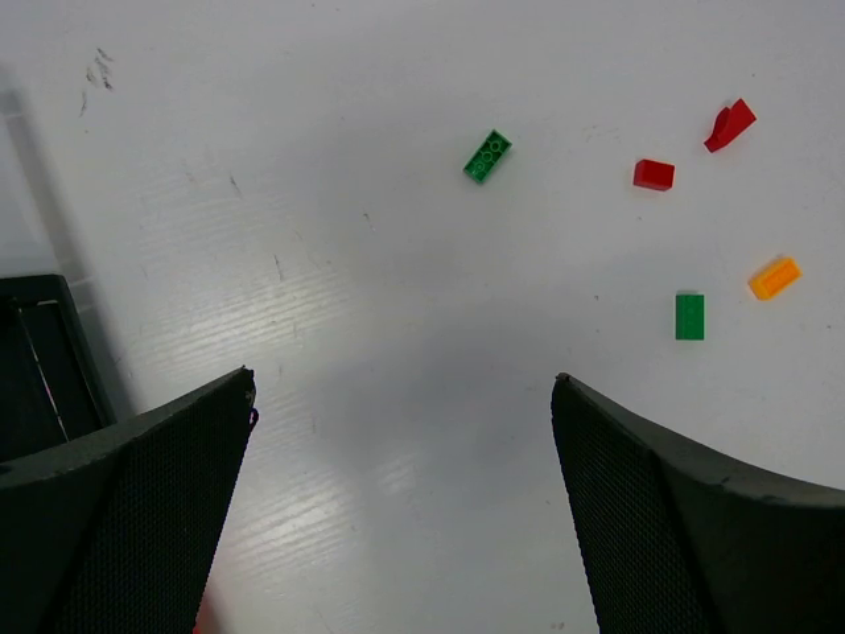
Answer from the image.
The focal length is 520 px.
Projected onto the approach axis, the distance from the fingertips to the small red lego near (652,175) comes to 0.220 m.
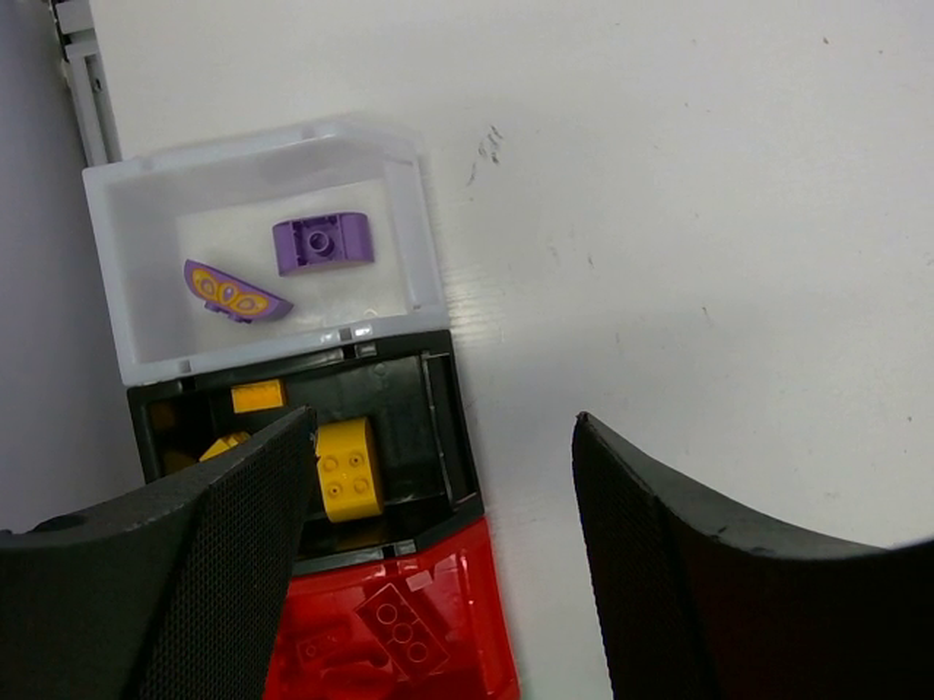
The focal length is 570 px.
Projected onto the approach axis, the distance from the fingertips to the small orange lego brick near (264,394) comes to 0.136 m.
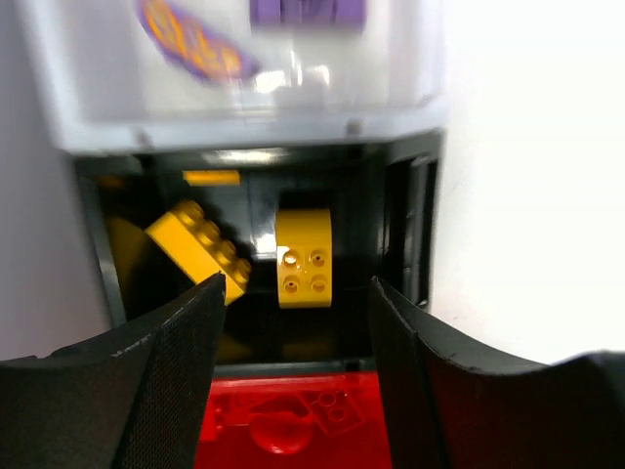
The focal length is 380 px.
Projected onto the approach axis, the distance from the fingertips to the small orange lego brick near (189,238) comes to 0.058 m.
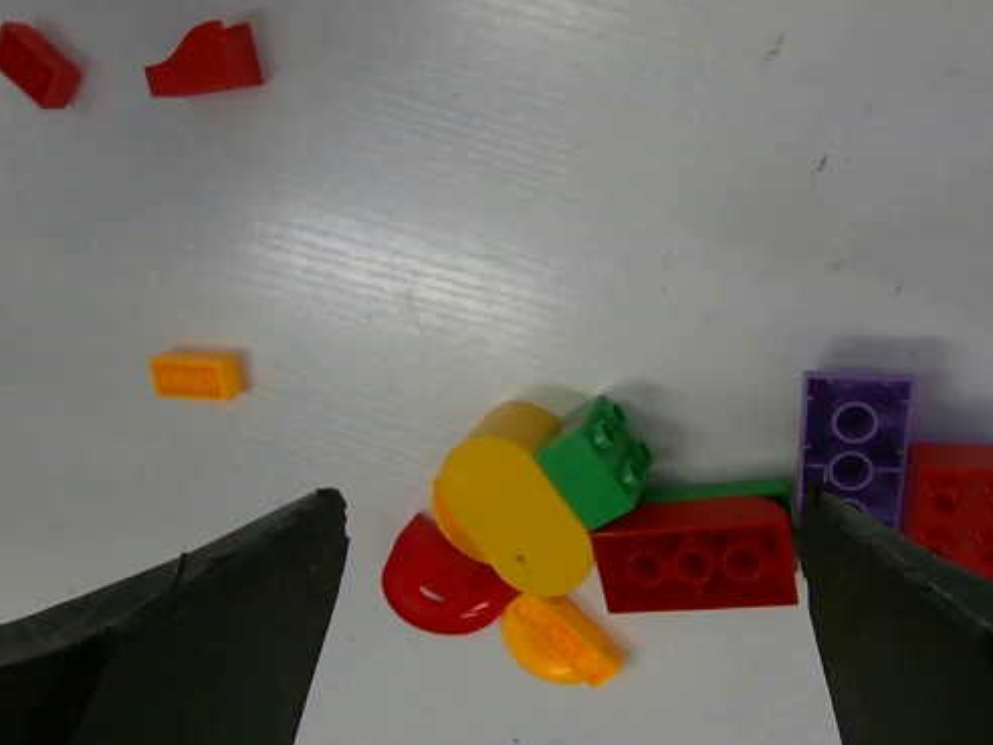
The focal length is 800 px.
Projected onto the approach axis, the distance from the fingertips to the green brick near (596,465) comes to 0.066 m.
